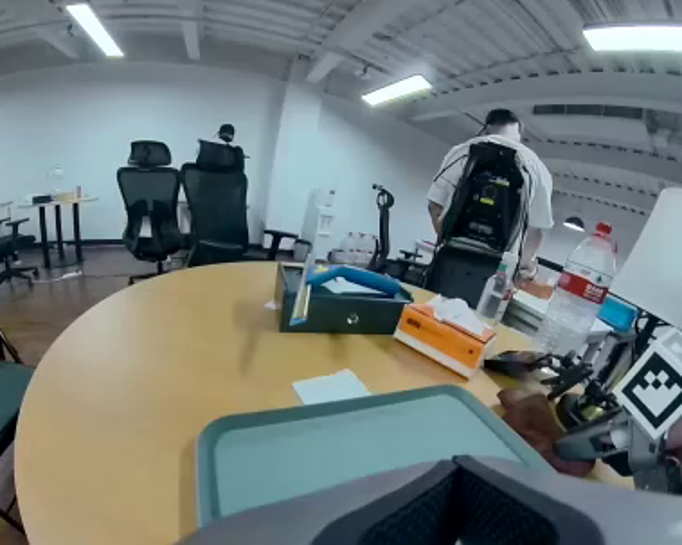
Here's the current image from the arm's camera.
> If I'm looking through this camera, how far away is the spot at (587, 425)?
The spot at (587, 425) sits about 219 mm away.
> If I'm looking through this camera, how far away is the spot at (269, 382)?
The spot at (269, 382) sits about 308 mm away.
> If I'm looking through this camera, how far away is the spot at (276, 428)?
The spot at (276, 428) sits about 236 mm away.
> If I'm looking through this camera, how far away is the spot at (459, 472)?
The spot at (459, 472) sits about 78 mm away.
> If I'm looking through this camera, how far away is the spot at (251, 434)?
The spot at (251, 434) sits about 223 mm away.
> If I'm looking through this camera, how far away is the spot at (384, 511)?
The spot at (384, 511) sits about 52 mm away.
